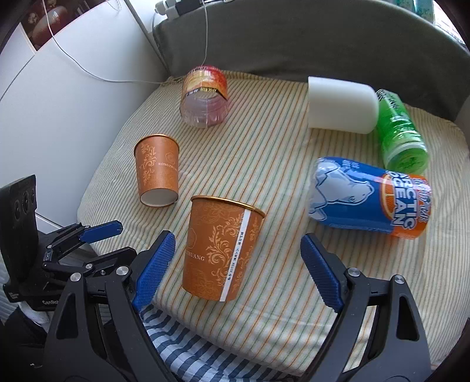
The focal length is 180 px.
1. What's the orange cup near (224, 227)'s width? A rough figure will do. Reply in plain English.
Just about 2in.
